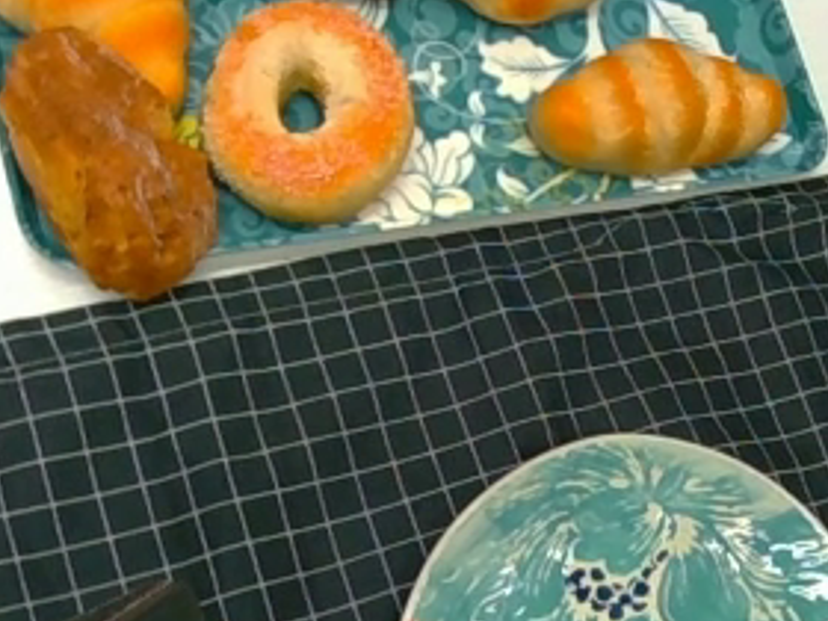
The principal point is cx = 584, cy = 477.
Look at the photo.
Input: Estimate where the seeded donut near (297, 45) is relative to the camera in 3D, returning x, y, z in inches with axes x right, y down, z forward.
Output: [-4.7, -6.9, 18.5]
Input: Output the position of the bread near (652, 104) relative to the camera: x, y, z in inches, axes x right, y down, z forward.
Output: [1.2, -6.6, 20.5]
